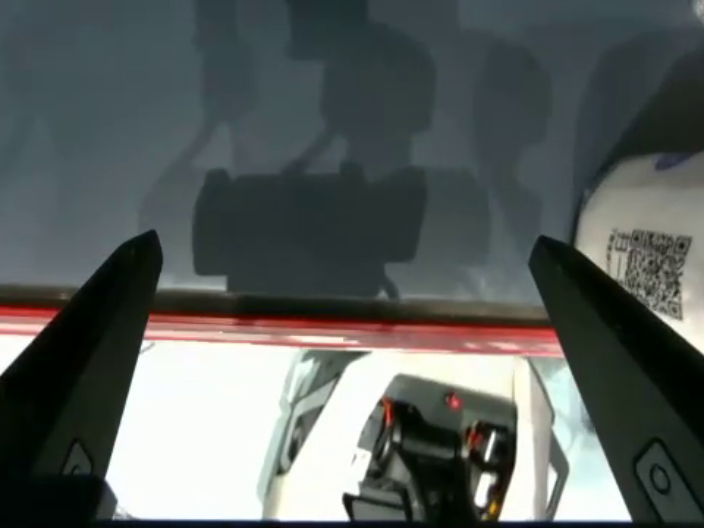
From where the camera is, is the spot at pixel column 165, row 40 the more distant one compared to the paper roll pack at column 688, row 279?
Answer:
Yes
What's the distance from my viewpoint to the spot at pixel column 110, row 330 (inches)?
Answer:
About 3.8 in from the camera.
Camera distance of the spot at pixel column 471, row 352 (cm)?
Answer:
Estimated at 19.7 cm.
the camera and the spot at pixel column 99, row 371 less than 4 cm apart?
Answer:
No
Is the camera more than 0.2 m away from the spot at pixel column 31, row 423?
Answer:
No
